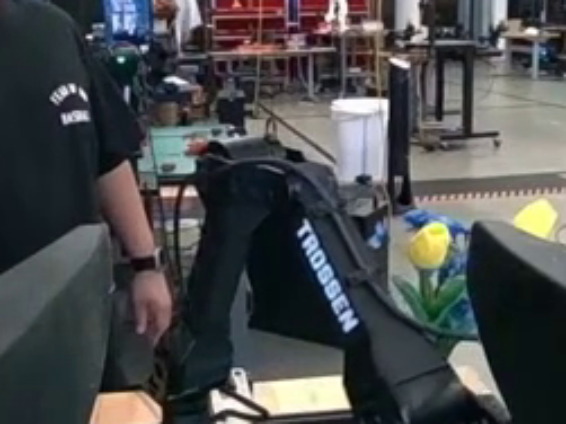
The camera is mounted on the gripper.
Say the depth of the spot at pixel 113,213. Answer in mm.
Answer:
Looks like 1102 mm.
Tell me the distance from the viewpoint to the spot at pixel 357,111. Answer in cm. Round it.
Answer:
Estimated at 430 cm.
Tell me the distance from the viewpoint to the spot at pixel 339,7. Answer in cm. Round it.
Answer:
It's roughly 517 cm from the lens.
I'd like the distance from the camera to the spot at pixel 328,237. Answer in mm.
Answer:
593 mm or so.
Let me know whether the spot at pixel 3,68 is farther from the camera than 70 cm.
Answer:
yes
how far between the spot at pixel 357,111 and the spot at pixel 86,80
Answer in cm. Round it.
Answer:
Estimated: 336 cm.
